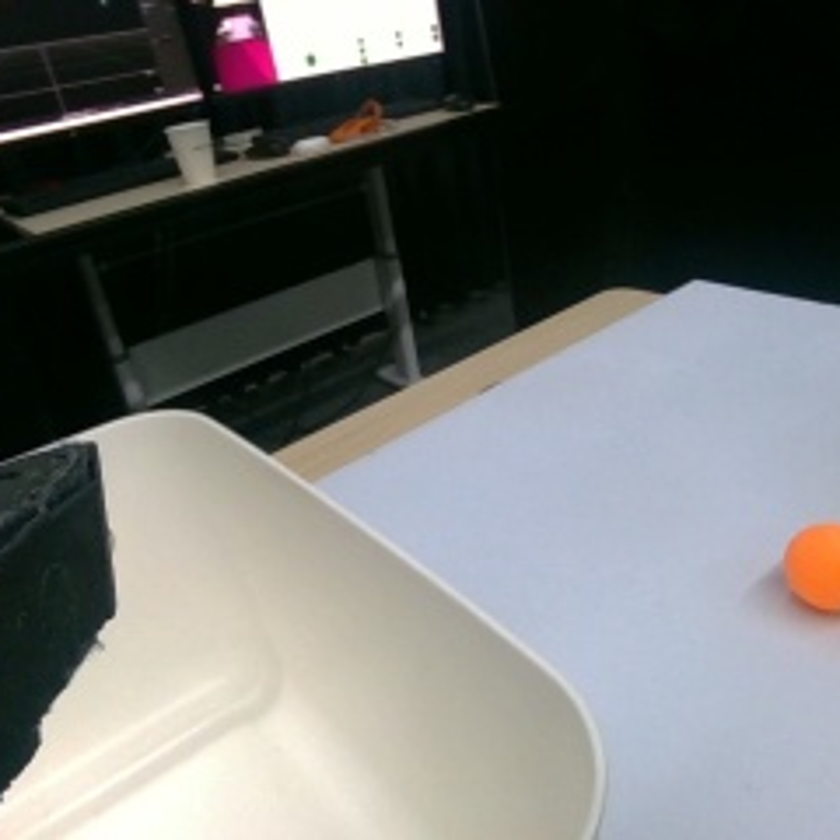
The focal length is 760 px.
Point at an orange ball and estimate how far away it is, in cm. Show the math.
Location: (824, 547)
Opposite edges: (820, 526), (820, 610)
Apparent span = 610 − 526 = 84 px
Actual span ≈ 3.8 cm
Distance = focal length × actual span / apparent span = 760 × 3.8 / 84 = 34.4 cm
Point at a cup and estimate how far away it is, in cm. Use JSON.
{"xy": [187, 134], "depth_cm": 128.3}
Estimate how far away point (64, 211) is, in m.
1.278
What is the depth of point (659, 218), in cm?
126.1
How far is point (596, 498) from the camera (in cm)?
47.0
